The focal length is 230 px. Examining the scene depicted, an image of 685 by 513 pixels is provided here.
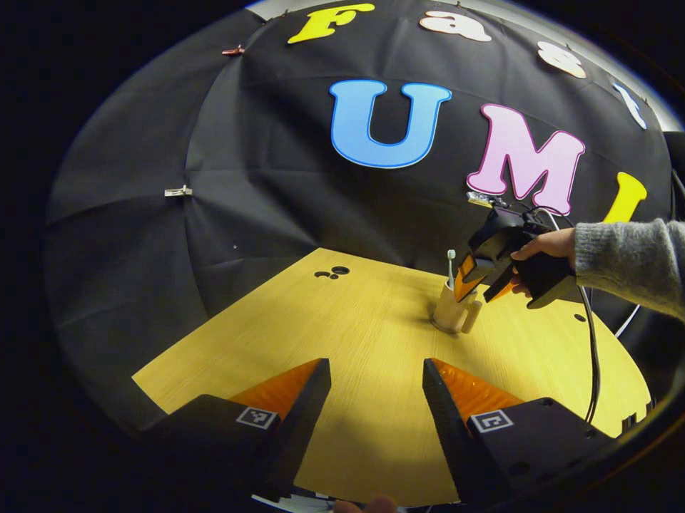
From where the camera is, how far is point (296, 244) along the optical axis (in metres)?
0.785

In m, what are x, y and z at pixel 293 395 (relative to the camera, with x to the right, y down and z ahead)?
(-0.031, 0.085, 0.102)

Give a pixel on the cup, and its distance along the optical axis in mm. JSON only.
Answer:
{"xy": [453, 310], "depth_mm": 412}

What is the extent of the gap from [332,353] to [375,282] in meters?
0.314

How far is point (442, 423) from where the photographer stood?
77mm

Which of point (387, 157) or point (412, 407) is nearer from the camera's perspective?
point (412, 407)

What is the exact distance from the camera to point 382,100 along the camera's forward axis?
0.472m

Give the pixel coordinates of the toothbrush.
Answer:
[451, 256]

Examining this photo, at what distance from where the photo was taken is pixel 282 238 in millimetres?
761

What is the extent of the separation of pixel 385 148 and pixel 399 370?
1.898 feet

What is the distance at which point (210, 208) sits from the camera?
0.635m

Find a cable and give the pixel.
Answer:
(594, 355)

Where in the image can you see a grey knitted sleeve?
[646, 263]

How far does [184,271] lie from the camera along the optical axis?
1.954 ft

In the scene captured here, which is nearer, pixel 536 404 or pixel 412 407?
pixel 536 404

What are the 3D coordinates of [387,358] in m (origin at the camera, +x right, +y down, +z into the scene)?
(0.073, 0.206, 0.360)

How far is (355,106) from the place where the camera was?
0.497m

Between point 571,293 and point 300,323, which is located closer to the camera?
point 300,323

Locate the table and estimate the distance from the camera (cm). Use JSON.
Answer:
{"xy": [353, 342], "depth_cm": 39.9}

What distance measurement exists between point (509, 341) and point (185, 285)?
0.908 m

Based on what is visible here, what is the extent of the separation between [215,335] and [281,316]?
14.6cm

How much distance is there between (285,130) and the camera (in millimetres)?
579
